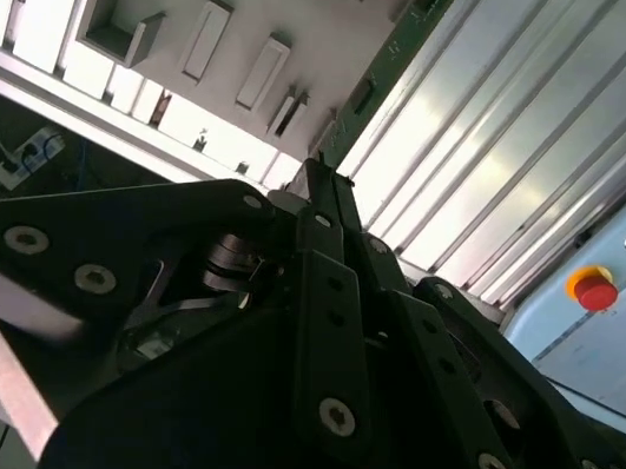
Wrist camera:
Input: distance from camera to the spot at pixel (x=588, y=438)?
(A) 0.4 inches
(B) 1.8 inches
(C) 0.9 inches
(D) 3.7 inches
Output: D
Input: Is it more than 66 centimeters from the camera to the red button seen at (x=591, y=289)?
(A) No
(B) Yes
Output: A
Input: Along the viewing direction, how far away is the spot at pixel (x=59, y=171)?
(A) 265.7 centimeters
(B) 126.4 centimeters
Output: B
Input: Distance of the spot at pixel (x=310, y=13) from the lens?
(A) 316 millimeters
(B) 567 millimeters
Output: A
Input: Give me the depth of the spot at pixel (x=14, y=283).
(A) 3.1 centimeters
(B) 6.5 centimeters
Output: B
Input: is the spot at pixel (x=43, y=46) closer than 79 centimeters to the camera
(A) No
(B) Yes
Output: B
